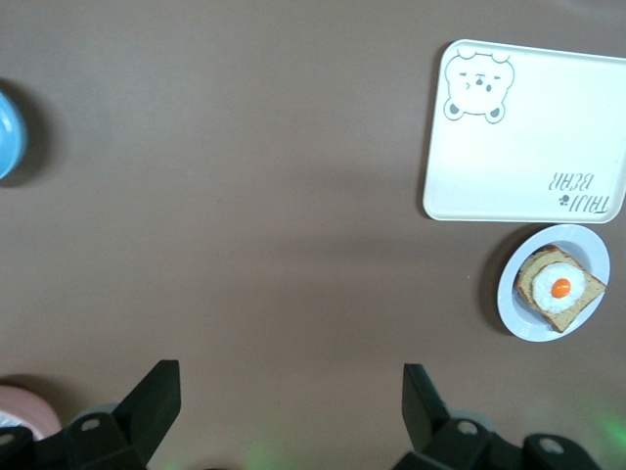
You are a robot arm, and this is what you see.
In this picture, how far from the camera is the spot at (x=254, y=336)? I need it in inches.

The spot at (x=254, y=336) sits about 24.2 inches away.

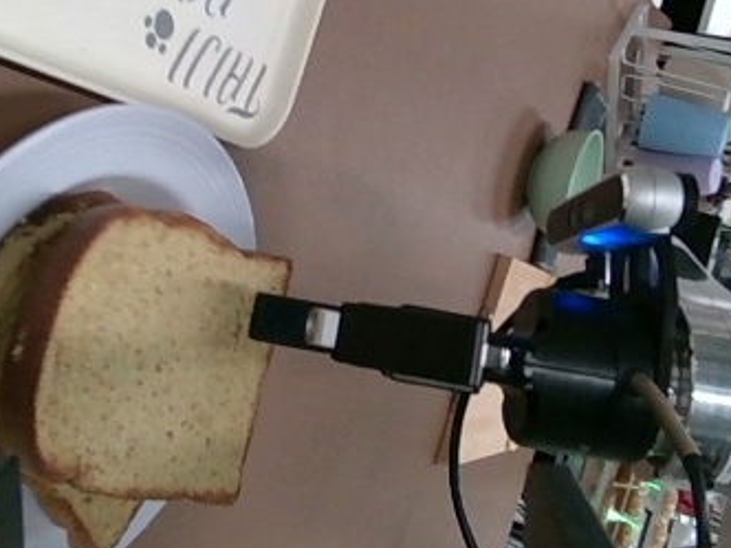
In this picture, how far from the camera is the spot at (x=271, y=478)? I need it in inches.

The spot at (x=271, y=478) sits about 23.9 inches away.

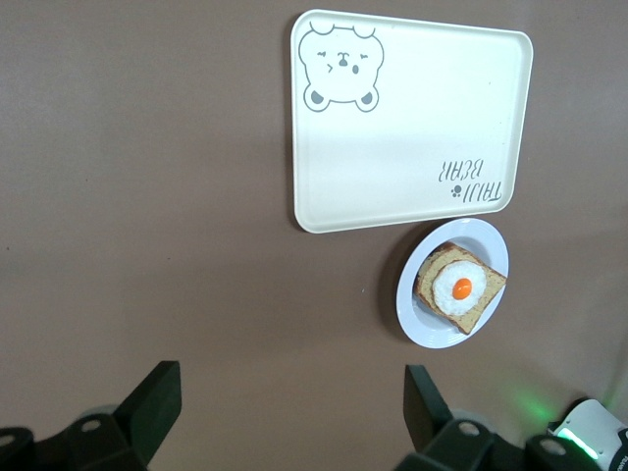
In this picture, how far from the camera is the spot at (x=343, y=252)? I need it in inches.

The spot at (x=343, y=252) sits about 21.4 inches away.

